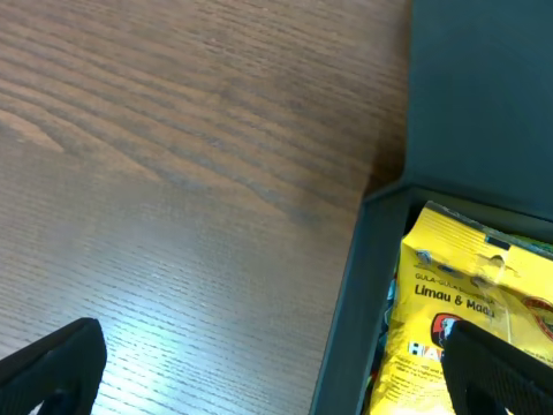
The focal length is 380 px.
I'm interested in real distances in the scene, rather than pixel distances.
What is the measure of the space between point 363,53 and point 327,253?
0.460ft

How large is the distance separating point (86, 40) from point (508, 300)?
0.308 m

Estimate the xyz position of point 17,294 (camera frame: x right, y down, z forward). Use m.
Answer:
(-0.173, 0.058, 0.245)

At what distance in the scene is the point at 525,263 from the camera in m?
0.197

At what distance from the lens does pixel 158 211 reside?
0.823 ft

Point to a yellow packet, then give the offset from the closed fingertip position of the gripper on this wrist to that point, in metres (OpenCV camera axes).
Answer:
[487, 301], offset (0.107, 0.013, 0.091)

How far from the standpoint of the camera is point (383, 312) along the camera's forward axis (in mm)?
163

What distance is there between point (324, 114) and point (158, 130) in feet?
0.374

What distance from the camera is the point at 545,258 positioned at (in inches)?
7.76

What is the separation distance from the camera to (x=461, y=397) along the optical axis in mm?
87

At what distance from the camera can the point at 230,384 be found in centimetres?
24.2

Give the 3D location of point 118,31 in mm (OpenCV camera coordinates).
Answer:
(-112, -124, 260)

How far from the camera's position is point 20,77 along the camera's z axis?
0.257 m

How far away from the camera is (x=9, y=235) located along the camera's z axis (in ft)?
0.815

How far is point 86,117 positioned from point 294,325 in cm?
20.0
